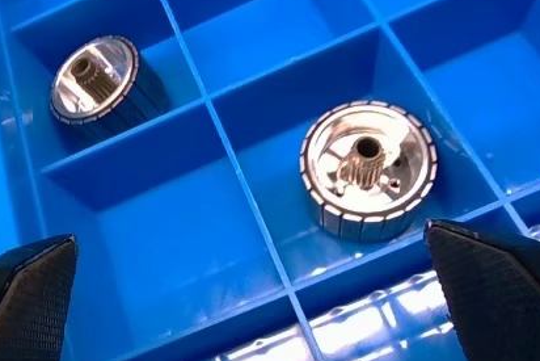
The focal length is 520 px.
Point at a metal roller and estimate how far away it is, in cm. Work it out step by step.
Position in the image: (367, 155)
Endpoints: (368, 101), (368, 240)
Apparent span = 240 - 101 = 139 px
Actual span ≈ 3.9 cm
Distance = focal length * actual span / apparent span = 520 * 3.9 / 139 = 14.6 cm
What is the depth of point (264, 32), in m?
0.189
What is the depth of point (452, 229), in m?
0.095
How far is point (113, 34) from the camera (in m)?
0.186
